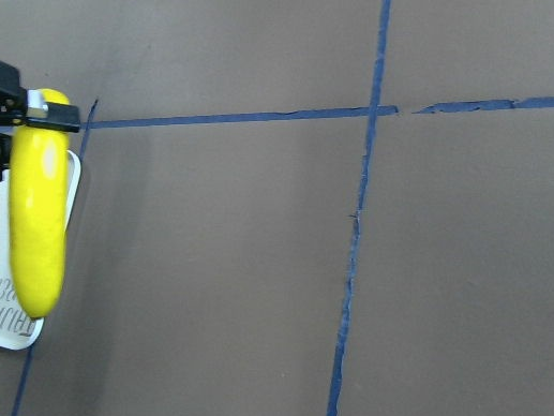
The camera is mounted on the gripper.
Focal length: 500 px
Could you tell me how far apart pixel column 59, row 59 and pixel column 390, row 69 really are? (Unit: cm) Tell me briefly. My estimate is 51.6 cm.
closer one? pixel column 152, row 233 / pixel column 345, row 184
Tell me briefly. Looks like pixel column 345, row 184.
How far into the scene is pixel column 435, row 103, counting from the camera? (Unit: cm) Tell me briefly. Roughly 47.8 cm.
For this image, is the camera closer to pixel column 59, row 59 or not, when compared with pixel column 401, row 86? Answer yes or no. No.
Find the depth of pixel column 390, row 69. (Unit: cm) Tell me briefly. Roughly 50.9 cm from the viewpoint.
Not the pixel distance, the real one: how far is pixel column 345, row 184 from pixel column 152, row 233? (Unit: cm) Tell me briefly. They're about 23.9 cm apart.
Along the viewing direction, how far away is pixel column 369, row 226? (Unit: cm) Tell me briefly. Depth: 47.3 cm.
